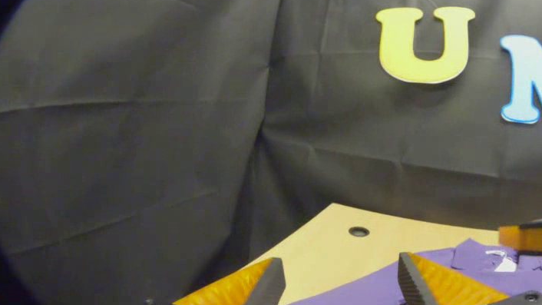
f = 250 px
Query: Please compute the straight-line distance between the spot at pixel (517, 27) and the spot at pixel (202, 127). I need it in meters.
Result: 1.155
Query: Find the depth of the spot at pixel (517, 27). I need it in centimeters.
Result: 34.7
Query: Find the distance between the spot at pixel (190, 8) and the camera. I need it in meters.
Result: 0.744
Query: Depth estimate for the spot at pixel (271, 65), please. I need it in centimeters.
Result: 111.1
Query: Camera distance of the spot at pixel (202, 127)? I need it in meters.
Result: 0.913
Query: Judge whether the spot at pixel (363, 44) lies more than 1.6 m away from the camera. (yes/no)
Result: no
